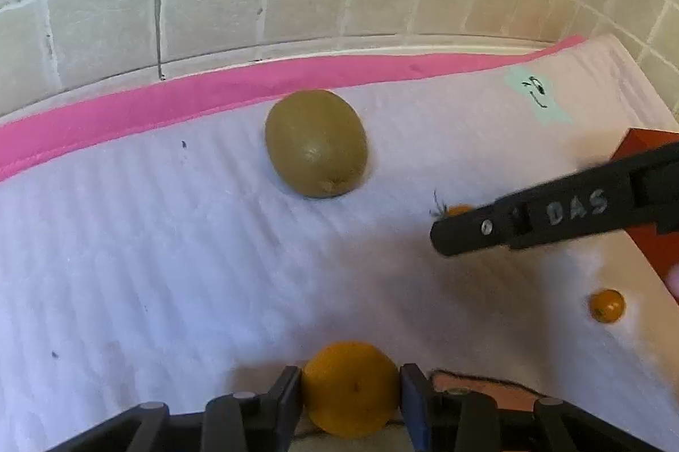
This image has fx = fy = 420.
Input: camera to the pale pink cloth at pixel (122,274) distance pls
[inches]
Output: ~7.2 inches
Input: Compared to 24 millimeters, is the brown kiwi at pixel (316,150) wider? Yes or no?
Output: yes
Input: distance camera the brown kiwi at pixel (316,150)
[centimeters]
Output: ~21.8 centimeters
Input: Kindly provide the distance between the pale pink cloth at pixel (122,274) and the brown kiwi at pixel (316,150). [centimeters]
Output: ~11.9 centimeters
